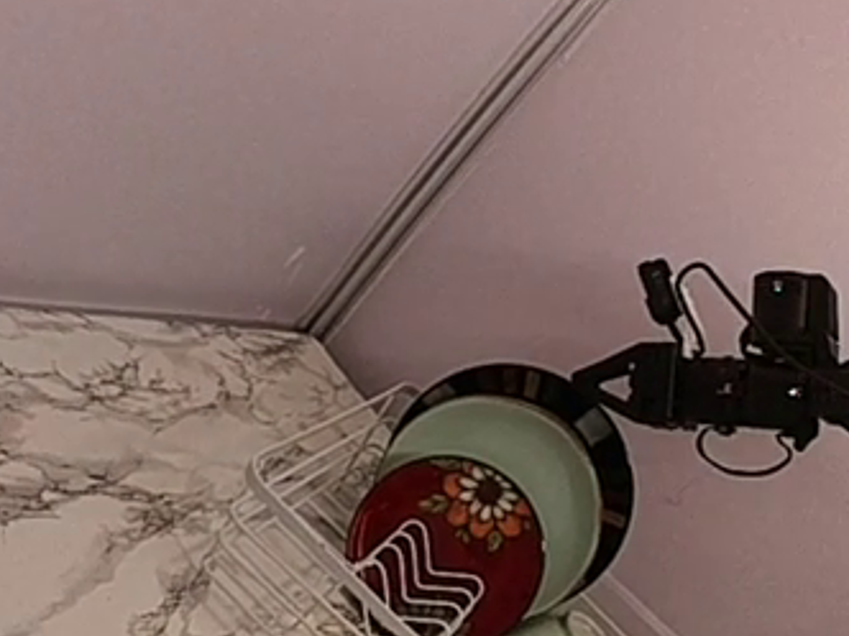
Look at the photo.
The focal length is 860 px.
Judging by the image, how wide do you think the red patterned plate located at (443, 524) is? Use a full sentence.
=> To fit around the red patterned plate located at (443, 524), the fingers should spread 15.8cm.
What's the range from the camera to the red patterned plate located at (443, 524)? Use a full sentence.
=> The red patterned plate located at (443, 524) is at a depth of 68.7cm.
